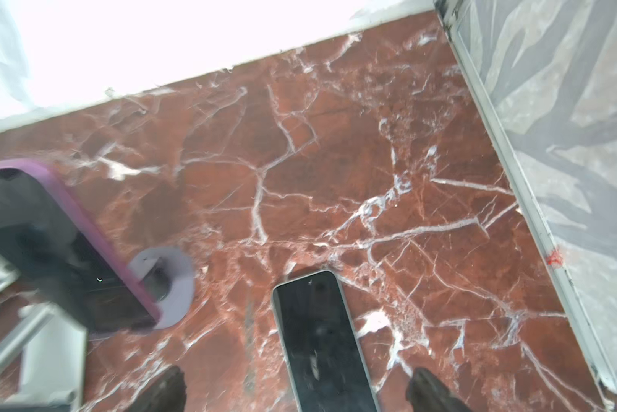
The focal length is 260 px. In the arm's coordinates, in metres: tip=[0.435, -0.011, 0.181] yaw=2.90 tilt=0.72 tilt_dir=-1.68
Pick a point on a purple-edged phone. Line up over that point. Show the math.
Purple-edged phone: pixel (55, 245)
Going straight down, the gripper lands at: (310, 328)
Offset right in the image ≈ -0.156 m
Offset up in the image ≈ 0.058 m
Image right, in the arm's axes = (cos(yaw), sin(yaw)) = (cos(2.90), sin(2.90)) = (-0.971, 0.239)
Image up, in the arm's axes = (-sin(yaw), cos(yaw)) = (-0.239, -0.971)
Move = offset right × image right + offset up × image up = -0.156 × (-0.971, 0.239) + 0.058 × (-0.239, -0.971) = (0.138, -0.094) m
Goal = tip + move = (0.435, -0.011) + (0.138, -0.094) = (0.573, -0.105) m
Distance to move = √(0.138² + (-0.094)²) = 0.167 m
Lined up already (within 0.02 m)? 0.167 ≥ 0.02, so no
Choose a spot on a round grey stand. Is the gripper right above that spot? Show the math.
Round grey stand: pixel (170, 285)
Going straight down, the gripper lands at: (310, 328)
Offset right in the image ≈ -0.153 m
Offset up in the image ≈ 0.042 m
Image right, in the arm's axes = (cos(yaw), sin(yaw)) = (cos(2.90), sin(2.90)) = (-0.971, 0.239)
Image up, in the arm's axes = (-sin(yaw), cos(yaw)) = (-0.239, -0.971)
Move = offset right × image right + offset up × image up = -0.153 × (-0.971, 0.239) + 0.042 × (-0.239, -0.971) = (0.139, -0.077) m
Goal = tip + move = (0.435, -0.011) + (0.139, -0.077) = (0.574, -0.088) m
Distance to move = √(0.139² + (-0.077)²) = 0.159 m
Lined up (within 0.02 m)? 0.159 ≥ 0.02, so no
